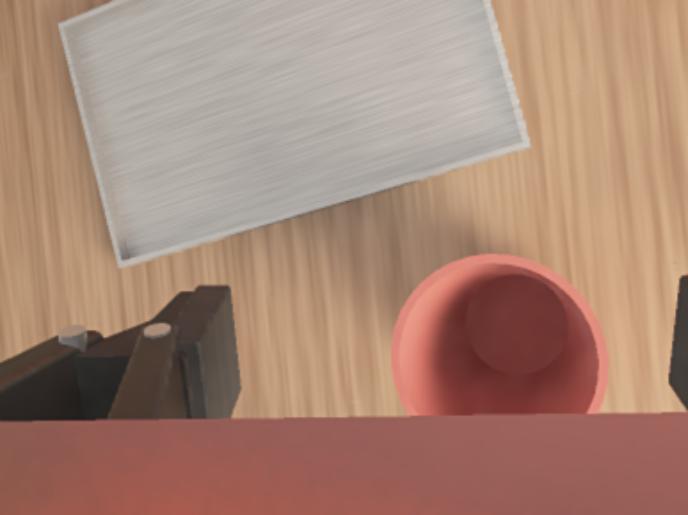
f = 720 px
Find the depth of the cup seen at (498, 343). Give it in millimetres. Approximately 323mm.
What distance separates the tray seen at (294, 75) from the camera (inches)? Roughly 13.6in from the viewpoint.
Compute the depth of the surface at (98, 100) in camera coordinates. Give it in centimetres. Roughly 38.1cm from the viewpoint.
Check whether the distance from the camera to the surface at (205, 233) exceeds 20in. No.
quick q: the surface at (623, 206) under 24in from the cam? Yes.
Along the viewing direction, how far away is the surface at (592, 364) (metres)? Approximately 0.244m.
